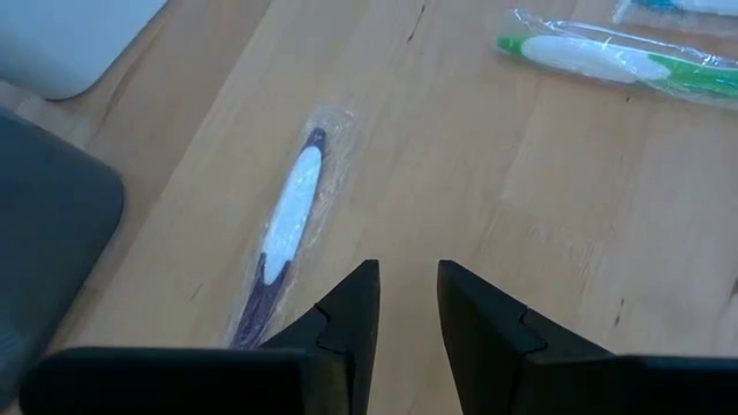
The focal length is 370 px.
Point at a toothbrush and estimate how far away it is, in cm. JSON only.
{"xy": [614, 62], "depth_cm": 16.7}
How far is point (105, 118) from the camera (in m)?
0.182
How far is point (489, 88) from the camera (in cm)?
17.2
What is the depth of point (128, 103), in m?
0.182
